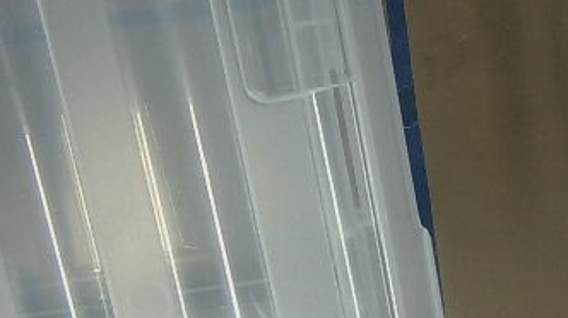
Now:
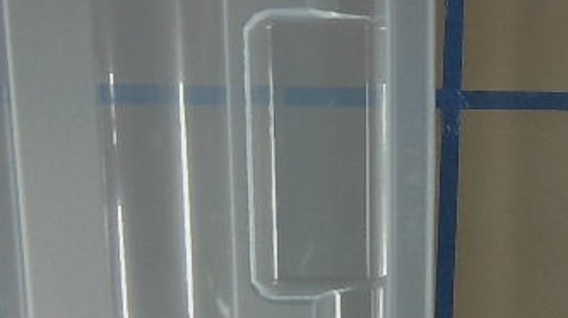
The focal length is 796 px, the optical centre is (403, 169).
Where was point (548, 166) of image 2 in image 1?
out of view
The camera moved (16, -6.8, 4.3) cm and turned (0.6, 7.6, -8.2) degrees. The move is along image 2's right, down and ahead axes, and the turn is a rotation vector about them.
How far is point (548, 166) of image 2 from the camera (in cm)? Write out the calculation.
In image 1: out of view, so can't triangulate
Depth by eye ~ 43.4 cm
